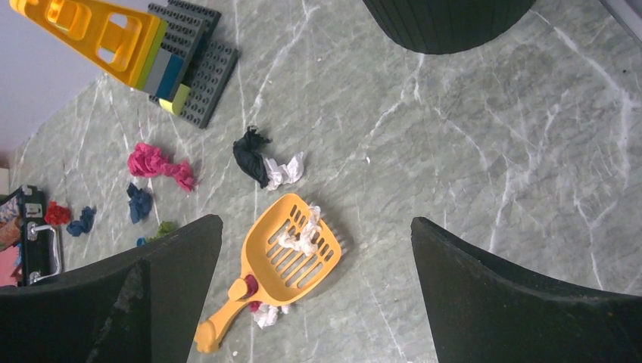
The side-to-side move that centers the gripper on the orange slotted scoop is 4.0 centimetres left.
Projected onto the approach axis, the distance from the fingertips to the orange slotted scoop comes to 8.7 centimetres.
